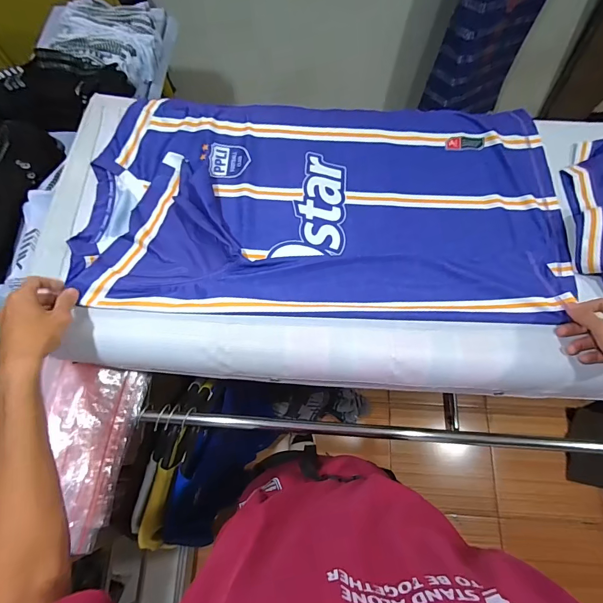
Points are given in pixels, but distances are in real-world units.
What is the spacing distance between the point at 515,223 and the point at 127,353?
24.48 inches

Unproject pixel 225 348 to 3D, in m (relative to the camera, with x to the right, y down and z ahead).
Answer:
(-0.108, 0.068, 0.505)

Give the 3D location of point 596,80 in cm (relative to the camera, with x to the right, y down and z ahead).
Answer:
(123.6, -92.0, 157.1)

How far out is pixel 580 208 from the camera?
1.870ft

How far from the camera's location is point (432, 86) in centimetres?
141.6

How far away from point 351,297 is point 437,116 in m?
0.361

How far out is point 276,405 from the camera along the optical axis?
3.884 feet

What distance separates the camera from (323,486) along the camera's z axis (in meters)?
0.436

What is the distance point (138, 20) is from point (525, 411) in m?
1.737

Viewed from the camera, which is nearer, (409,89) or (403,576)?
(403,576)

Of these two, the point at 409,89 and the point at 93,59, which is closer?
the point at 93,59

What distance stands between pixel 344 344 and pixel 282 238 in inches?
7.73

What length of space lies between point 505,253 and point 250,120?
47.1cm

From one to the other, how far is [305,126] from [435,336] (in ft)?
1.360

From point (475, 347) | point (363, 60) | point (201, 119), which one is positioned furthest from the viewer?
point (363, 60)

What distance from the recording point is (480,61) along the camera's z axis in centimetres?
138.6

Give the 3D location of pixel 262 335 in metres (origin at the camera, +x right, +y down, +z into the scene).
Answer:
(-0.055, 0.049, 0.504)

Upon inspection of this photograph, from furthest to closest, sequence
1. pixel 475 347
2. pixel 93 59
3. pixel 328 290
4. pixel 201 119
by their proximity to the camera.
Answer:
pixel 93 59
pixel 201 119
pixel 328 290
pixel 475 347

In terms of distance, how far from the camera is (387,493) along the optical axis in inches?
15.66

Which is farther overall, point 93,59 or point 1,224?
point 93,59

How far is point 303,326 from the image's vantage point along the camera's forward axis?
509 millimetres

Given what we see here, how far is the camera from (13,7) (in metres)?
1.029

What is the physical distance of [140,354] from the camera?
51.5 centimetres
